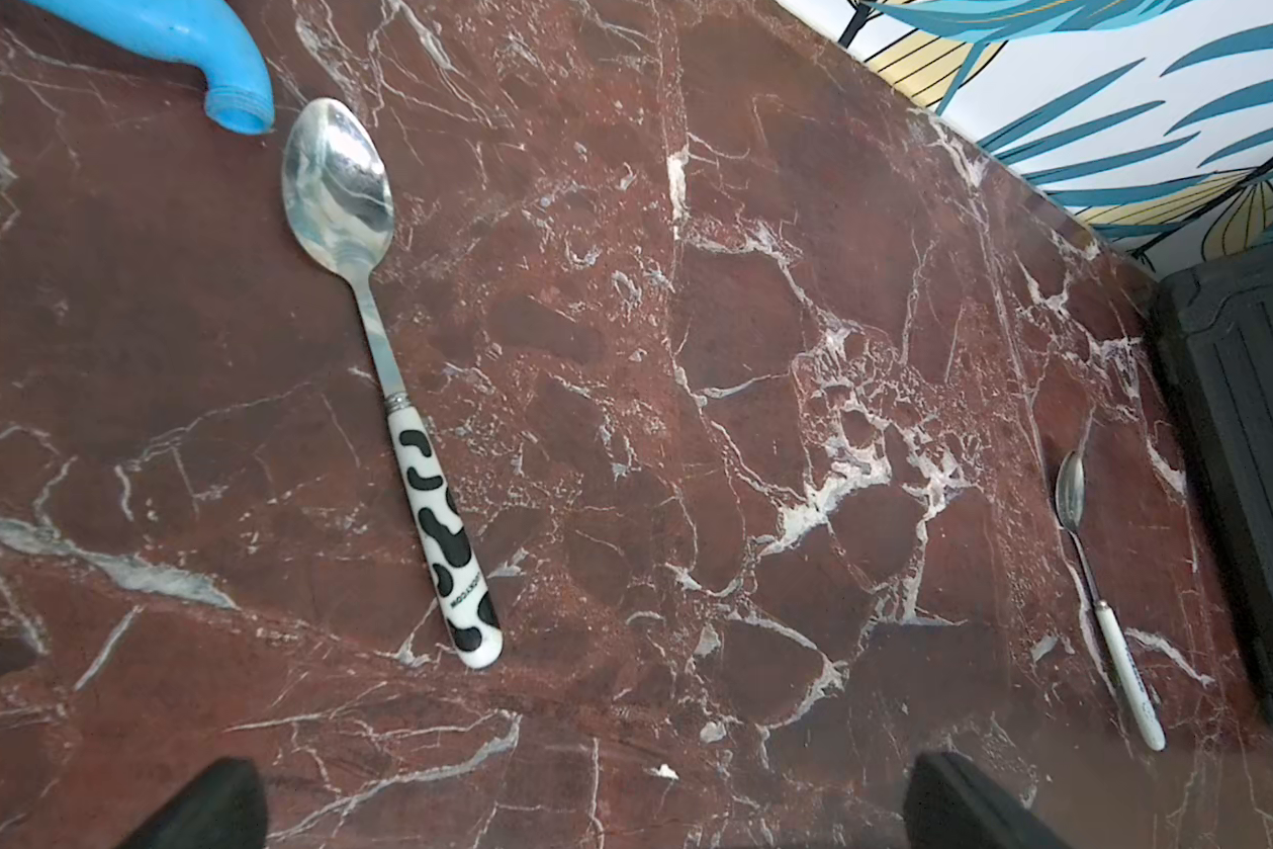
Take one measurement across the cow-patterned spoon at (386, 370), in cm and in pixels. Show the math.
Physical size ≈ 17.9 cm
Endpoints: (310, 103), (471, 667)
Size in pixels = √((471 − 310)² + (667 − 103)²) = 587 px
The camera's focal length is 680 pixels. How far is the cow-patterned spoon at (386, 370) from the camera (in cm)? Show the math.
Depth = focal length × physical size ÷ size in pixels = 680 × 17.9 ÷ 587 = 20.7 cm
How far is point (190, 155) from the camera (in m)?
0.220
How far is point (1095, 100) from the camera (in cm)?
52.6
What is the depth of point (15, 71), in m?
0.200
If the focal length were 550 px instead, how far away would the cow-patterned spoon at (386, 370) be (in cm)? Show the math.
Depth = focal length × physical size ÷ size in pixels = 550 × 17.9 ÷ 587 = 16.8 cm
